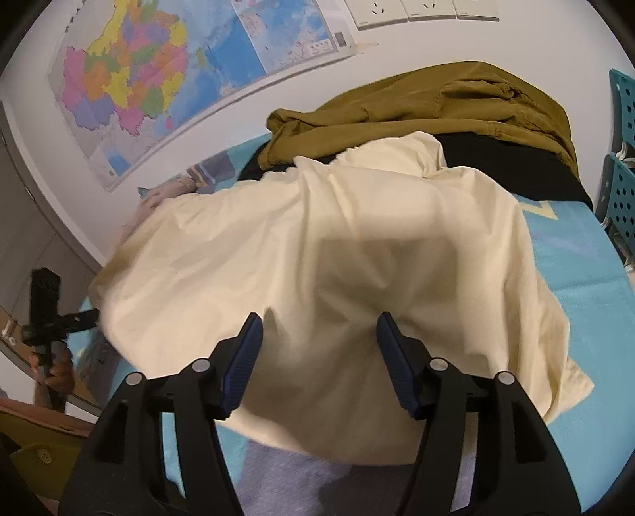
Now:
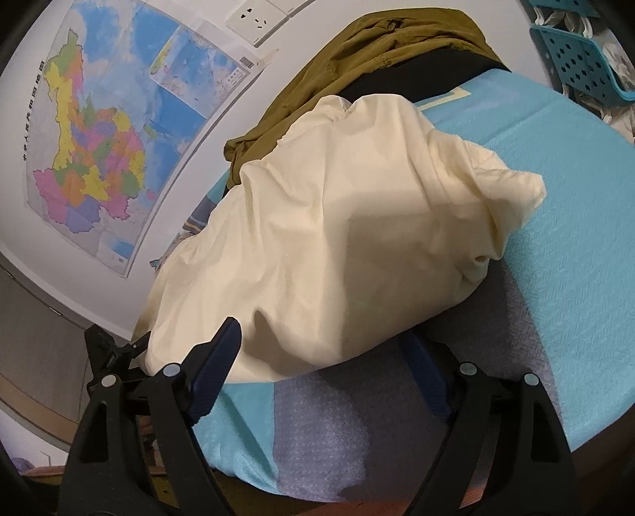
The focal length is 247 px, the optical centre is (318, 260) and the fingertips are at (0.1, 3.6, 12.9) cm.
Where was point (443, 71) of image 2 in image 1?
[543, 178]
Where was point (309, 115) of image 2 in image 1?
[397, 142]
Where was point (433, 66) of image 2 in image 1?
[537, 168]
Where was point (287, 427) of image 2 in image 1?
[258, 479]
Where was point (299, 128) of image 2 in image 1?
[381, 149]
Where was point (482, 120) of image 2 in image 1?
[561, 262]
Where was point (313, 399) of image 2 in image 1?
[298, 468]
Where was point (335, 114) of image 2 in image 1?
[427, 161]
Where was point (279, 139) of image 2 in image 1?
[349, 148]
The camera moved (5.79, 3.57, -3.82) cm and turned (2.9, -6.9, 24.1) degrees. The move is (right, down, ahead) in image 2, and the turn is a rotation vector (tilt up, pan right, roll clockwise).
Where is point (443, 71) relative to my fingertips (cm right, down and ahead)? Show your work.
Match in image 1: (543, 178)
Lens distortion: too large to triangulate
Depth by eye ≈ 17.2 cm
Right of the camera ≈ 12.7 cm
Down from the camera ≈ -19.2 cm
From the fingertips = (right, down, depth) - fingertips = (12.7, -19.2, 17.2) - (0.1, 3.6, 12.9) = (12.6, -22.8, 4.3) cm
Between the fingers? no
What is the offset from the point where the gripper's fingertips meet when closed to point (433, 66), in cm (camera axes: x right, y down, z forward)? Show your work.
Match in image 1: (537, 168)
Lens distortion: too large to triangulate
Depth by eye ≈ 17.4 cm
Right of the camera ≈ 11.8 cm
Down from the camera ≈ -19.9 cm
From the fingertips = (right, down, depth) - fingertips = (11.8, -19.9, 17.4) - (0.1, 3.6, 12.9) = (11.7, -23.5, 4.5) cm
Between the fingers? no
